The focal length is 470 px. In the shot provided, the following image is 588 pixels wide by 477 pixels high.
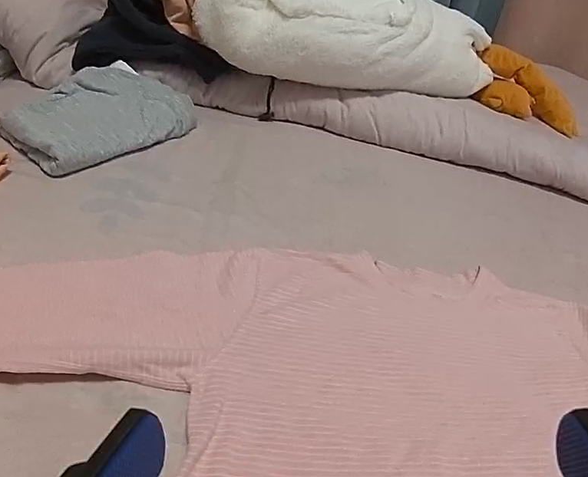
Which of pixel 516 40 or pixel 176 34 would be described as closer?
pixel 176 34

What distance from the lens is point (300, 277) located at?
0.400 meters

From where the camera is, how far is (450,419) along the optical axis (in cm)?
29.2

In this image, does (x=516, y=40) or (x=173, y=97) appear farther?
(x=516, y=40)

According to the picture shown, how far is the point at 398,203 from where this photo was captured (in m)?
0.549

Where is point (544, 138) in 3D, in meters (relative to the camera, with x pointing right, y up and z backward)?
(0.399, 0.172, -0.676)

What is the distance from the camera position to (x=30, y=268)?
359mm

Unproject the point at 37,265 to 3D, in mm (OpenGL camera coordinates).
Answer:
(-222, -18, -363)

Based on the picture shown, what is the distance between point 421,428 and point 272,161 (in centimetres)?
39.1

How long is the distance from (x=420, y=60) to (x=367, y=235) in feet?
1.146

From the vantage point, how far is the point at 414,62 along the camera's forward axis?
662 millimetres

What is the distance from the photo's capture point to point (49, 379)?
276mm

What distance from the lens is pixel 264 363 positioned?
315mm

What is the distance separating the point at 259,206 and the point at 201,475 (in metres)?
0.302

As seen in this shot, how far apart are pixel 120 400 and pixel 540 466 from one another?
11.19 inches

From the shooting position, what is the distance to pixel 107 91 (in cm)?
60.1

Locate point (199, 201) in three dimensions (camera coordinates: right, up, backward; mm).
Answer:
(-98, 39, -482)

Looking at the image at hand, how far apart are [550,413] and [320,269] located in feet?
0.750

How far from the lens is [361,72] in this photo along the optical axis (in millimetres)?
643

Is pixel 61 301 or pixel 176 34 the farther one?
pixel 176 34

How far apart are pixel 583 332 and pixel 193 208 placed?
408 mm

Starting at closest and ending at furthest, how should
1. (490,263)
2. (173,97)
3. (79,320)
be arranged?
(79,320) < (490,263) < (173,97)

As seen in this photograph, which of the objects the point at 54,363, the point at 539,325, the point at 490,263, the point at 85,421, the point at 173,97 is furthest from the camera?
the point at 173,97
